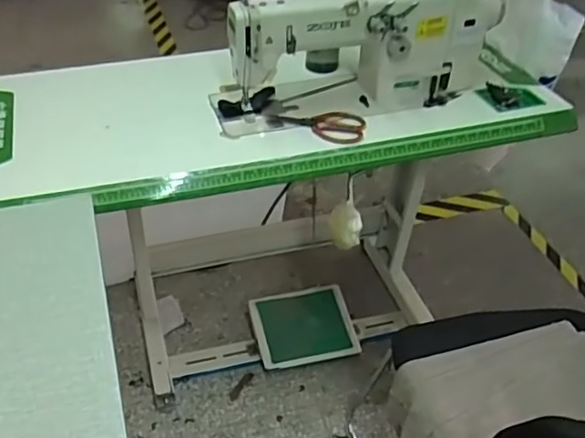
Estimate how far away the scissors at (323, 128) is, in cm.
117.9
